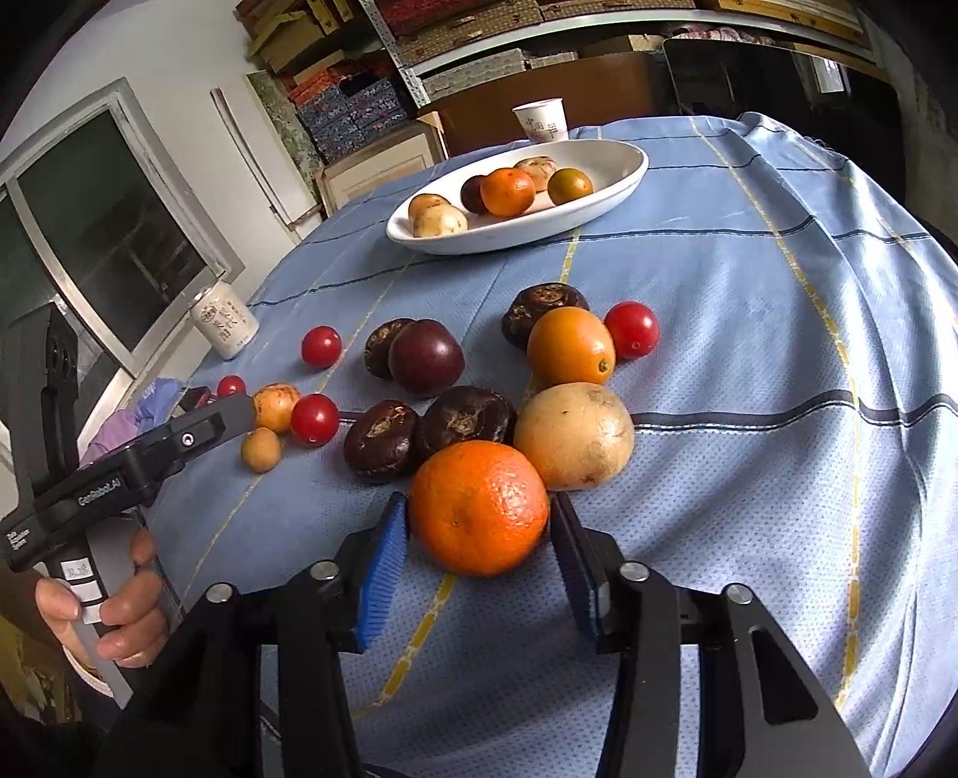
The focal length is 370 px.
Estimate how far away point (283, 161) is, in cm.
119.9
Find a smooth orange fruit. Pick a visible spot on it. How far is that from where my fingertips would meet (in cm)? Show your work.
Where the fingertips would meet: at (484, 510), depth ≈ 12.9 cm
Smooth orange fruit: at (570, 346), depth ≈ 13.9 cm
Forward = object depth − fingertip depth = 13.9 − 12.9 = 1.0 cm
Right of the fingertips ≈ 3.4 cm
Down from the fingertips ≈ -6.1 cm
Total distance = √(forward² + right² + down²) = √(1.0² + 3.4² + (-6.1)²) = 7.1 cm
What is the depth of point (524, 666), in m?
0.092
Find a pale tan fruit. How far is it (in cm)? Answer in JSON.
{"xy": [573, 435], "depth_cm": 11.9}
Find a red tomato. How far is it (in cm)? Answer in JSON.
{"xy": [630, 330], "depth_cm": 15.0}
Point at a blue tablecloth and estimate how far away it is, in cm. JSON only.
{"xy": [749, 371], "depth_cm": 13.2}
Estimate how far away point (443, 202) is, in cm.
31.1
